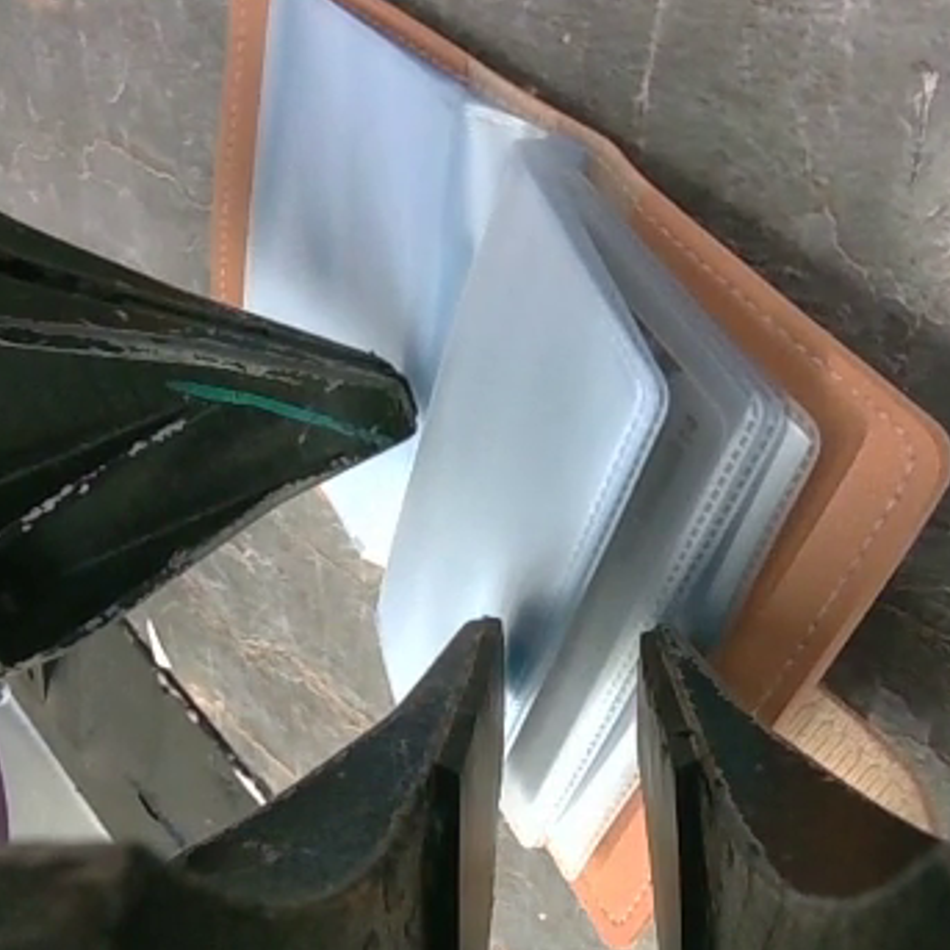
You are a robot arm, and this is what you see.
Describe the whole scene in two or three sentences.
An open brown card holder with stitched edges lies on a grey, stone-like surface, its clear plastic sleeves fanned out. Two dark gripper jaws rise from the bottom edge, and another dark, pointed object with a green streak reaches in from the left.

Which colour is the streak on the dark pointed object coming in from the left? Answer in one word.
Green

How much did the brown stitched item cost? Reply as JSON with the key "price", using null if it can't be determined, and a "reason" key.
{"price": null, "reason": "The photo can't show what the item cost."}

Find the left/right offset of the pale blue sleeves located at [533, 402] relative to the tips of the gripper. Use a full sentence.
The side-to-side move that centers the gripper on the pale blue sleeves located at [533, 402] is 4 millimeters to the left.

